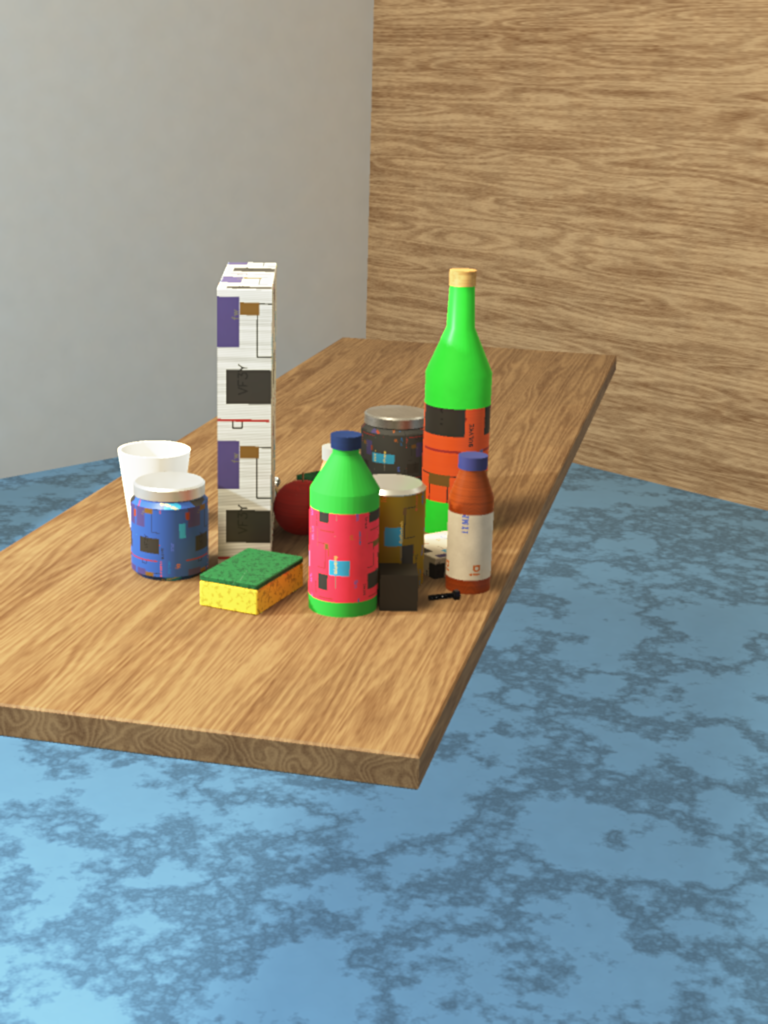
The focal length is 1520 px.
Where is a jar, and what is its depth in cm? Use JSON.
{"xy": [169, 526], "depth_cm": 154.9}
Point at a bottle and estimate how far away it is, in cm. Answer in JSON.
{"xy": [344, 532], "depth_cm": 145.6}
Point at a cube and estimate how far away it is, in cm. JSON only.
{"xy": [398, 587], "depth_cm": 149.5}
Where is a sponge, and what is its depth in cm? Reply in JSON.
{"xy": [251, 581], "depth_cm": 147.7}
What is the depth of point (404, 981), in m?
2.38
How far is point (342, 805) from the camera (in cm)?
294.2
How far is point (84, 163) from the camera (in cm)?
513.5
